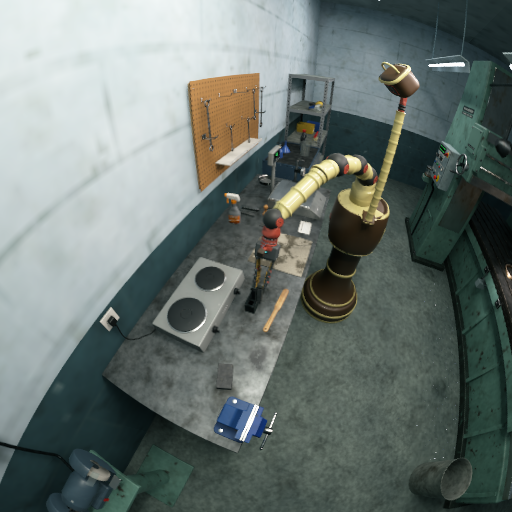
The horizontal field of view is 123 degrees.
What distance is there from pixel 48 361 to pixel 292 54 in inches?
128.22

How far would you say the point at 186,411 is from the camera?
78.7cm

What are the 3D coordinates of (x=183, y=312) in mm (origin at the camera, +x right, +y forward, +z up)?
(-329, 1027, -256)

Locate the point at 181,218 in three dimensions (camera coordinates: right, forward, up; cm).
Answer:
(-40.3, 123.4, 20.3)

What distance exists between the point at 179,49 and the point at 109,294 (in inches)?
43.40

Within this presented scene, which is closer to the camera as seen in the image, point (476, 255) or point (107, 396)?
point (107, 396)

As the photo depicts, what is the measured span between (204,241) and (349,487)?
2.062 meters

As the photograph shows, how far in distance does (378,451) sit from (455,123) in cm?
330.2

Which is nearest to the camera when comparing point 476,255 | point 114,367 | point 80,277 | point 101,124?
point 101,124

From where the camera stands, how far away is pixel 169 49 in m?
0.677

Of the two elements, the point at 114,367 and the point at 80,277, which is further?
the point at 114,367

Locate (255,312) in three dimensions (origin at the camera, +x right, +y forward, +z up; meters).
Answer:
(-0.002, 1.133, -0.274)

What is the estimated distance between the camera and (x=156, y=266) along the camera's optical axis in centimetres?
112.8

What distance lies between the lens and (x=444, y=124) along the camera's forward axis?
9.785 ft

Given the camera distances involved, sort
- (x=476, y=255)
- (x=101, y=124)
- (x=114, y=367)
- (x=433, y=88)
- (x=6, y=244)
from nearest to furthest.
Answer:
1. (x=6, y=244)
2. (x=101, y=124)
3. (x=114, y=367)
4. (x=476, y=255)
5. (x=433, y=88)

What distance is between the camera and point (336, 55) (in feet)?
9.906

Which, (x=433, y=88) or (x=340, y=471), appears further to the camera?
(x=433, y=88)

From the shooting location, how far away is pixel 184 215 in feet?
4.113

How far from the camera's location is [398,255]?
2.669 m

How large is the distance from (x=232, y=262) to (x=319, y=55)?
4.272 metres

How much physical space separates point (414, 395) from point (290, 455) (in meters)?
1.164

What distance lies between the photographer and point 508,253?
5.241ft

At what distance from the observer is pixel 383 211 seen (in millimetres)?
1361
